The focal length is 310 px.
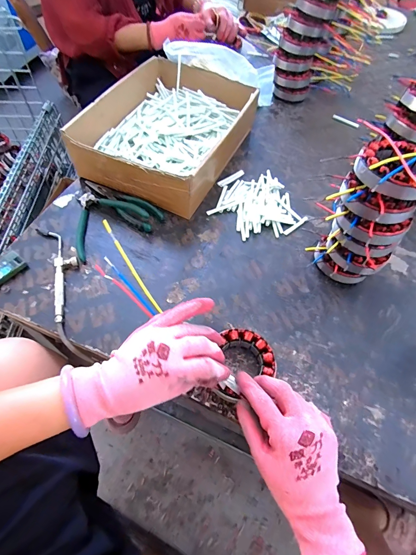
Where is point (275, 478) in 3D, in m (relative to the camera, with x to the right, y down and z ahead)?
(0.063, 0.189, 0.292)

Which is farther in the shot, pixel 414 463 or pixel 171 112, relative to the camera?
pixel 171 112

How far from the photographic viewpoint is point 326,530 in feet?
0.887

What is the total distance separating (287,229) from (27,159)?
0.823 m

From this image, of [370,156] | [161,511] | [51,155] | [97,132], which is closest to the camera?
[370,156]

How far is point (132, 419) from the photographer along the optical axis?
71.9 cm

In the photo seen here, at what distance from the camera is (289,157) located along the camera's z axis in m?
0.643

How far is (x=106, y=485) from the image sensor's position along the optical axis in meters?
0.787

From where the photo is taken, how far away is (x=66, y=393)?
0.290m

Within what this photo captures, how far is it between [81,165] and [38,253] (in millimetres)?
176

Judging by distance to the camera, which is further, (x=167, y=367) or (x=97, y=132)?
(x=97, y=132)

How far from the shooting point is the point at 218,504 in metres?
0.783

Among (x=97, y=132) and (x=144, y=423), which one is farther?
(x=144, y=423)

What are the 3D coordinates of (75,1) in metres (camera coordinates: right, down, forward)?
(-0.344, -0.716, 0.793)

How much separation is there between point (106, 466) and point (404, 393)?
0.750 m

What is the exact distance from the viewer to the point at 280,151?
649mm

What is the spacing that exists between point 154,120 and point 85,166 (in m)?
0.185

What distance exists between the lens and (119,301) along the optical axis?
451mm

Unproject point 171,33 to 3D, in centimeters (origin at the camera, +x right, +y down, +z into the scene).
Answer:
(-9.5, -63.0, 79.1)

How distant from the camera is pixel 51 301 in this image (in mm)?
434

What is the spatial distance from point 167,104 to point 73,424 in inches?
24.31

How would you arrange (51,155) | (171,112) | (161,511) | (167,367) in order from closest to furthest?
(167,367) → (171,112) → (161,511) → (51,155)

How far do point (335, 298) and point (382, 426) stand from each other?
176 mm
